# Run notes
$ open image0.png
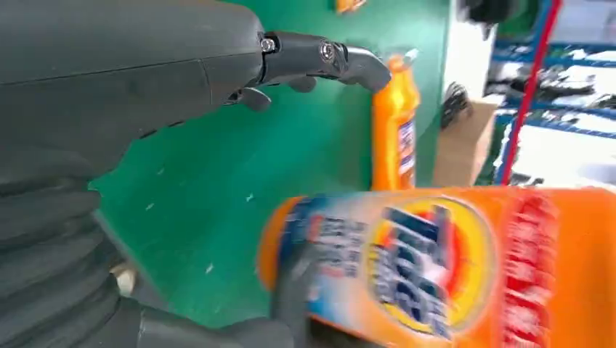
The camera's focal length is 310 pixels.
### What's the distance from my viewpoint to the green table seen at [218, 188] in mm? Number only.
297

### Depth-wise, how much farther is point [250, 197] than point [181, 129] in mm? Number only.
78

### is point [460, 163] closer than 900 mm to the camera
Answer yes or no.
yes

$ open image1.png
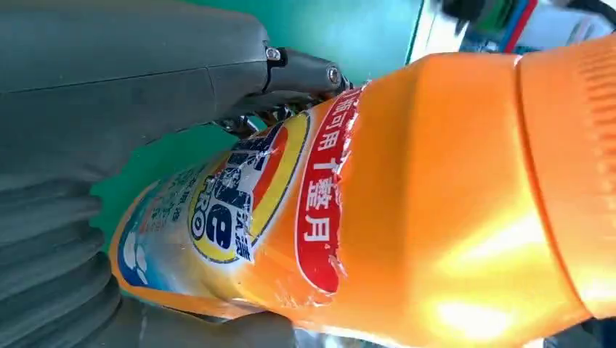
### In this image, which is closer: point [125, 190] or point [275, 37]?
point [125, 190]

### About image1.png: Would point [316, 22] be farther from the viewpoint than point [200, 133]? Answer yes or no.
yes

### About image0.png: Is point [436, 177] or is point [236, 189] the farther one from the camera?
point [436, 177]

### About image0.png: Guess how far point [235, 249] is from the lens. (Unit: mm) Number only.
330

